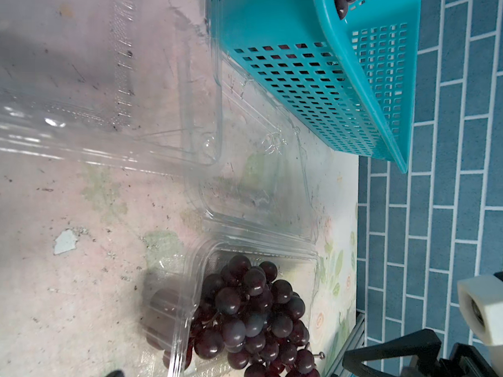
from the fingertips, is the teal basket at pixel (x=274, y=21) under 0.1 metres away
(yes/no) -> no
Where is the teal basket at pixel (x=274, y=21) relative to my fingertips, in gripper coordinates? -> 0.008 metres right; 0.112 metres up; 0.135 metres forward
